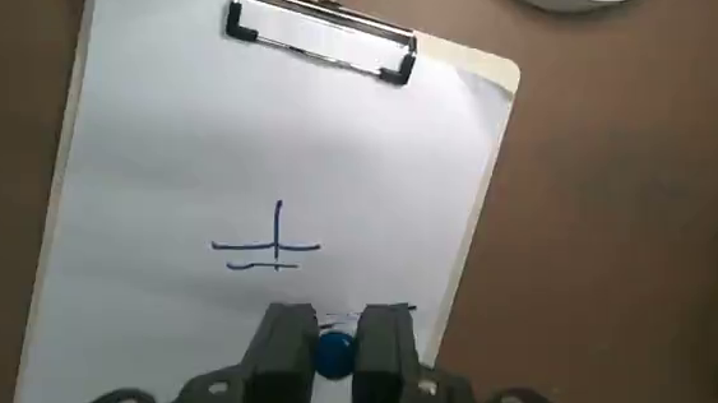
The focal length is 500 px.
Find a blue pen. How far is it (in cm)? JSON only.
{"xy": [334, 352], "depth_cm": 13.2}
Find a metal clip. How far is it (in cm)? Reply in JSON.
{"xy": [322, 33], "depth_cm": 24.8}
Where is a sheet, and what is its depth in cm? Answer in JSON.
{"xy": [272, 248], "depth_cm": 26.6}
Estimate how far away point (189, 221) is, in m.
0.26
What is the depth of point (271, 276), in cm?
26.9
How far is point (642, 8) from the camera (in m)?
0.28
